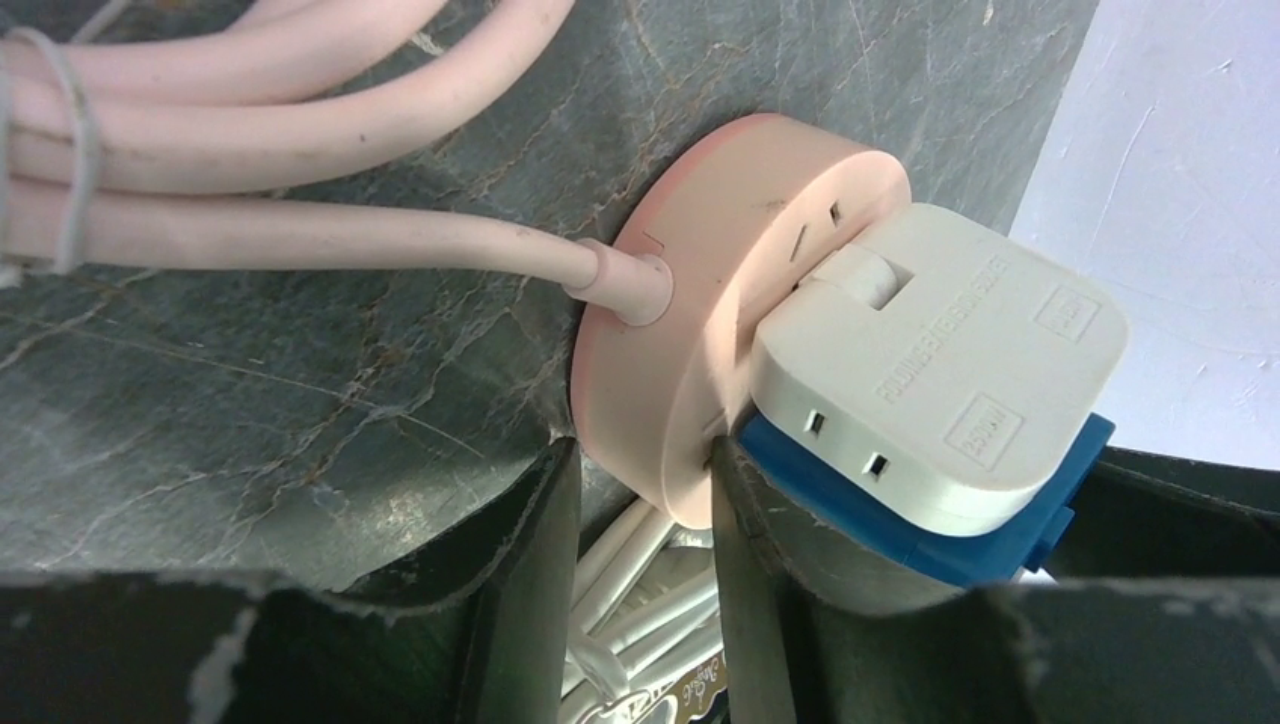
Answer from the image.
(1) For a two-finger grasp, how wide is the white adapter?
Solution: 5.7 cm
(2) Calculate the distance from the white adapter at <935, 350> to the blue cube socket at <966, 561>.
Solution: 4.0 cm
